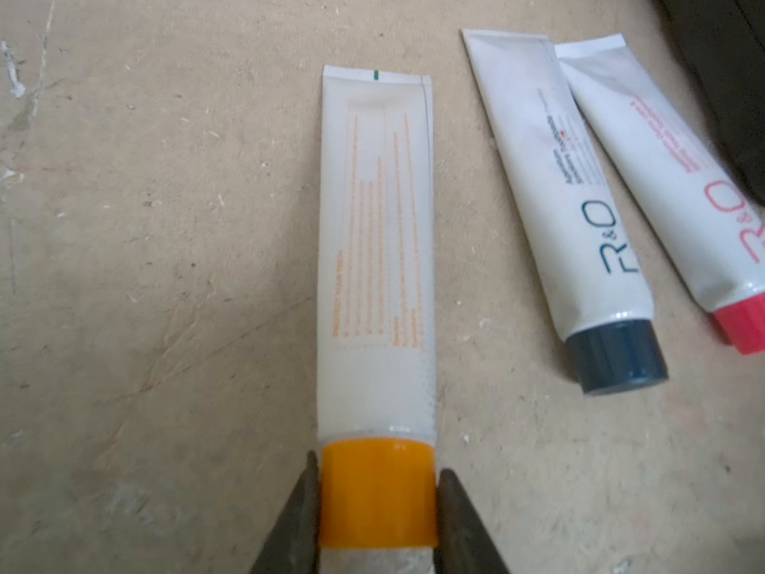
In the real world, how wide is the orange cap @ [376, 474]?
2.4 cm
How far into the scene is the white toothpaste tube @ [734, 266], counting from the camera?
15.2 cm
